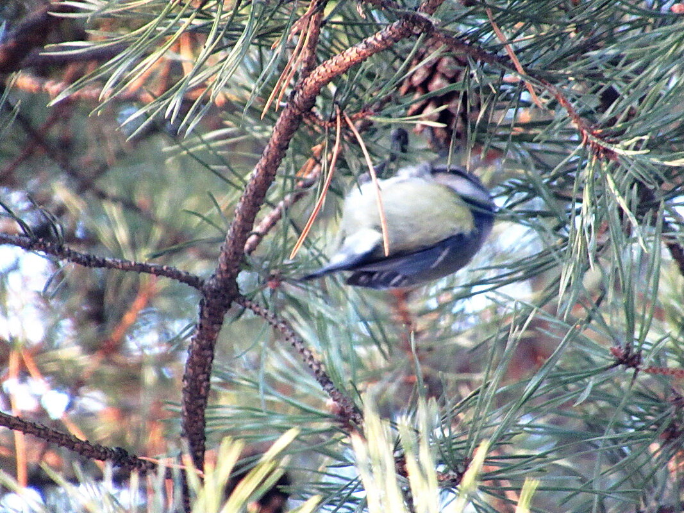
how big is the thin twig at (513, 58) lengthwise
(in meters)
0.053 m
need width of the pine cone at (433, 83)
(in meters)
0.036 m
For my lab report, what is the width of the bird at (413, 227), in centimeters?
6.9 cm
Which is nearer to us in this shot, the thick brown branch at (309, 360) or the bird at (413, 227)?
the thick brown branch
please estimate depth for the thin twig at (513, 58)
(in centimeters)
50.8 cm
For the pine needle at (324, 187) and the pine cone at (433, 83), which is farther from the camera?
the pine cone
